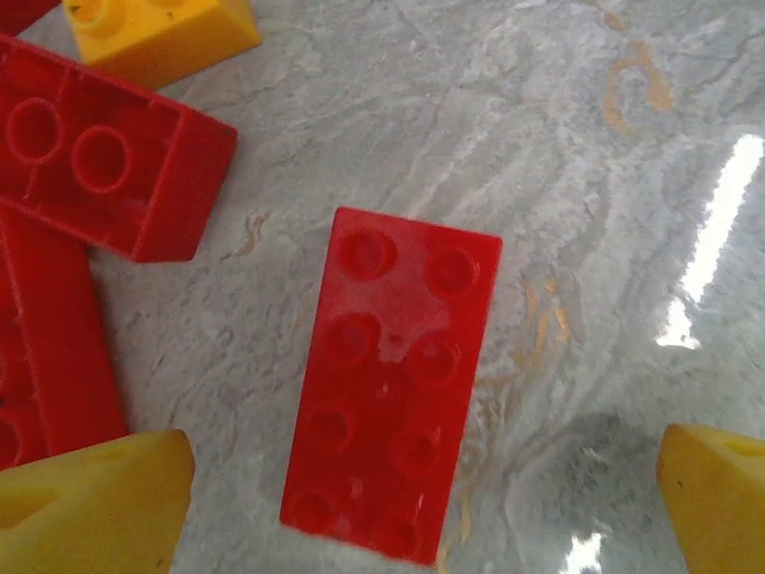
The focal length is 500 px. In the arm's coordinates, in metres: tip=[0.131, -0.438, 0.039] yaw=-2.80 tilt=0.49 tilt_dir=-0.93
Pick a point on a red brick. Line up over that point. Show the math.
Red brick: at (392, 394)
Going straight down, the gripper lands at: (421, 456)
Gap right in the picture ≈ -0.005 m
Gap up in the picture ≈ 0.011 m
Picture right, in the arm's axes = (cos(yaw), sin(yaw)) = (cos(-2.80), sin(-2.80)) = (-0.942, -0.335)
Picture up, in the arm's axes = (-sin(yaw), cos(yaw)) = (0.335, -0.942)
Move = gap right × picture right + gap up × picture up = -0.005 × (-0.942, -0.335) + 0.011 × (0.335, -0.942) = (0.008, -0.009) m
New position = tip + move = (0.131, -0.438) + (0.008, -0.009) = (0.139, -0.447) m
Distance to move = √(0.008² + (-0.009)²) = 0.012 m
Lined up already (within 0.02 m)? 0.012 < 0.02, so yes
